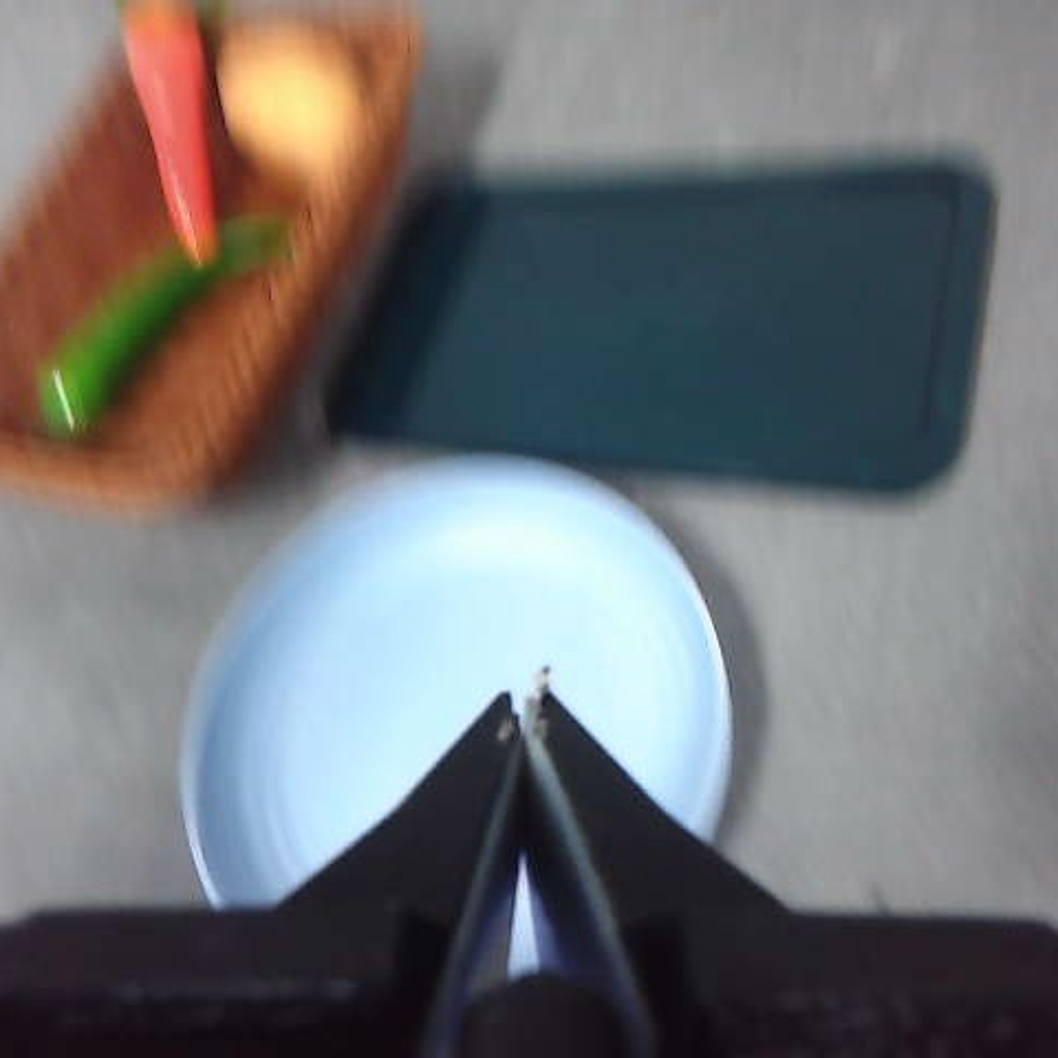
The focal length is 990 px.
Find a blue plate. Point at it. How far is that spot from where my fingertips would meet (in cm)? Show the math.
Where the fingertips would meet: at (532, 764), depth ≈ 12.3 cm
Blue plate: at (378, 640), depth ≈ 39.8 cm
Forward = object depth − fingertip depth = 39.8 − 12.3 = 27.5 cm
Right of the fingertips ≈ -6.0 cm
Down from the fingertips ≈ 1.6 cm
Straight-line distance = √(forward² + right² + down²) = √(27.5² + (-6.0)² + 1.6²) = 28.2 cm
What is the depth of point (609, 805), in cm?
9.8
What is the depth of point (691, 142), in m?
0.460
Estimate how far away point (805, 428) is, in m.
0.374
